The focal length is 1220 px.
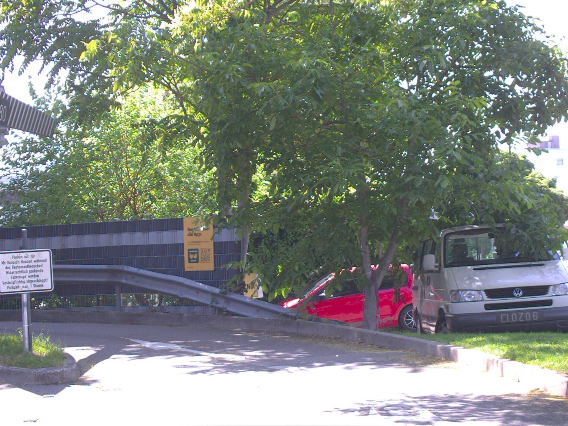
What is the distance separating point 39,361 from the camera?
12.7 metres

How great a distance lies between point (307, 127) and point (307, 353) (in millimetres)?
3065

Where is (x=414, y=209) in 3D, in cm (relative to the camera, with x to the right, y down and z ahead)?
(184, -5, 1715)

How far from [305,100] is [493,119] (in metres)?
4.49

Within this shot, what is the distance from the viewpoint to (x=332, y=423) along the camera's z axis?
31.2 ft

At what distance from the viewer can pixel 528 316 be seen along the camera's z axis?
15.9 m

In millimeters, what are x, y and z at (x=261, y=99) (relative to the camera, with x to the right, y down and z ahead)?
(-298, -1463, 15811)

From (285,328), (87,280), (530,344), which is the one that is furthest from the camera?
(87,280)

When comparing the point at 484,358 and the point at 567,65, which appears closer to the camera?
the point at 484,358

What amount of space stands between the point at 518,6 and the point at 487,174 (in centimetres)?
293

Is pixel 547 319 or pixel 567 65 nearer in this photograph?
pixel 547 319

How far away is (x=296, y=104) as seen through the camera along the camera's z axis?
15.4m

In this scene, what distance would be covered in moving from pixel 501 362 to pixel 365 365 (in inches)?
69.4

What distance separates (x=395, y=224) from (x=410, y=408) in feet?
19.8

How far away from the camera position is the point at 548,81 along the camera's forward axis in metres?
18.9

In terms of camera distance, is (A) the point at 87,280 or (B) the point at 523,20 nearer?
(B) the point at 523,20

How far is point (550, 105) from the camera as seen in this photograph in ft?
59.7

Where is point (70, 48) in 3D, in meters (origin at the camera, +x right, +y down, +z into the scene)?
(-3.43, -2.62, 19.52)

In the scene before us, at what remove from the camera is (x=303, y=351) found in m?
14.6

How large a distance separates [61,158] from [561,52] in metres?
12.1

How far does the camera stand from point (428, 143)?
1562 centimetres

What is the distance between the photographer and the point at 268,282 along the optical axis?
21.7 meters

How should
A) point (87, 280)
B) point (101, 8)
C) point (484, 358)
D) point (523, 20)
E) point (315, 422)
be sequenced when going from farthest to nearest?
point (101, 8)
point (87, 280)
point (523, 20)
point (484, 358)
point (315, 422)
